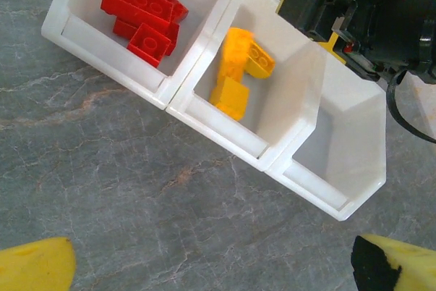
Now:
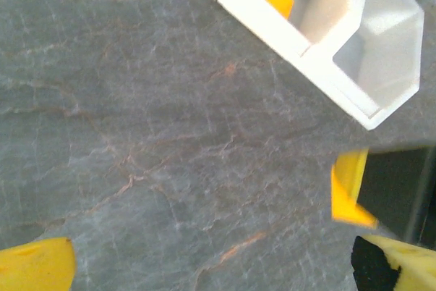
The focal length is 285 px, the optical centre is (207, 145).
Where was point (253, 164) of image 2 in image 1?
[211, 283]
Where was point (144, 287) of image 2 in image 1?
out of view
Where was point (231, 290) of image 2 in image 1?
out of view
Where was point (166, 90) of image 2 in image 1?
[110, 214]
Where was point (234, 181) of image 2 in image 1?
out of view
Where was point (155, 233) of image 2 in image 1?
out of view
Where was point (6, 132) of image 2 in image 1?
out of view
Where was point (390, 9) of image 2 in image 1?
[352, 90]
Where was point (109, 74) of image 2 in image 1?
[43, 209]
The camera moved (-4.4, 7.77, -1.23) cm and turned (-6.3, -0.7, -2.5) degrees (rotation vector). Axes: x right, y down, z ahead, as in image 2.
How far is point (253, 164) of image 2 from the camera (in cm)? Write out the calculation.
Same point in image 1: (211, 283)
Lens distortion: small
Without the rotation = (211, 283) rotated by (6.3, 0.7, 2.5) degrees = (209, 246)
Disparity in y = 246 − 164 = 82 px
Pixels from centre = 246 − 145 = 101 px
Depth = (focal length × move down − pixels from centre × move ahead) ÷ disparity = (285 × 7.77 − 101 × (-1.23)) ÷ 82 = (2214.45 − (-124.23)) ÷ 82 = 2338.68 ÷ 82 = 28.5 cm
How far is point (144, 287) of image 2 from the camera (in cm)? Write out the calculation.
Same point in image 1: out of view, so can't triangulate
Depth ≈ 20.9 cm
